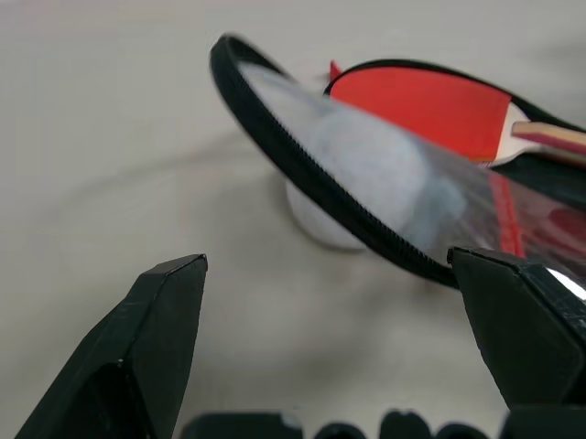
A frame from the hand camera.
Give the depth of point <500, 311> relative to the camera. 3.1 in or so.
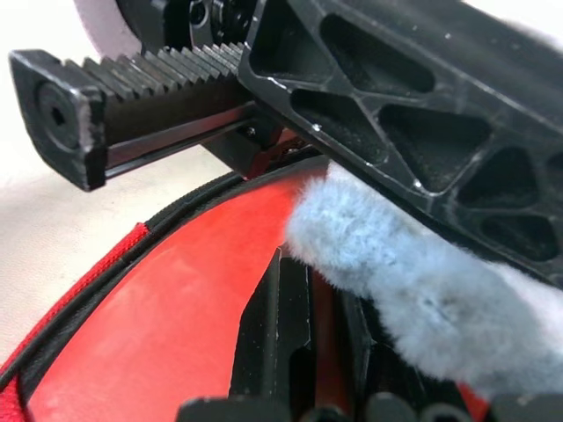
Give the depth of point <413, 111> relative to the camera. 2.1 in or so.
